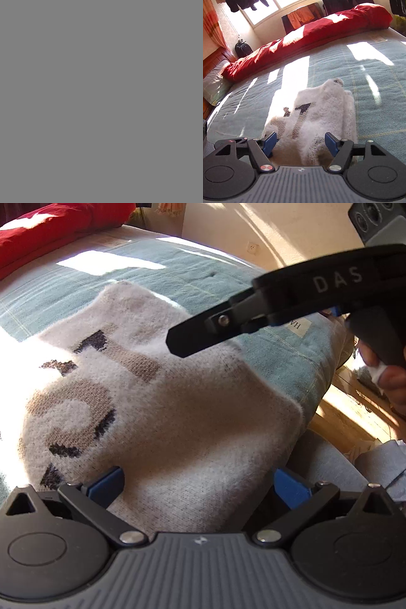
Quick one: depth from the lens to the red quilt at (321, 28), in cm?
About 69.1 cm
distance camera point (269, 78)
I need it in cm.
About 74.4 cm
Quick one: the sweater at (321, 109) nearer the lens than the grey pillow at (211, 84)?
Yes
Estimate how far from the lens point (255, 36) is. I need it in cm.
About 225.0 cm
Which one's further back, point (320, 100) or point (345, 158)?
Point (320, 100)
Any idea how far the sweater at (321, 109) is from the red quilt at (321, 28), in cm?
About 69.8 cm
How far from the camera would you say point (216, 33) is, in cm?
About 116.2 cm
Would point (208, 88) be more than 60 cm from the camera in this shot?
Yes
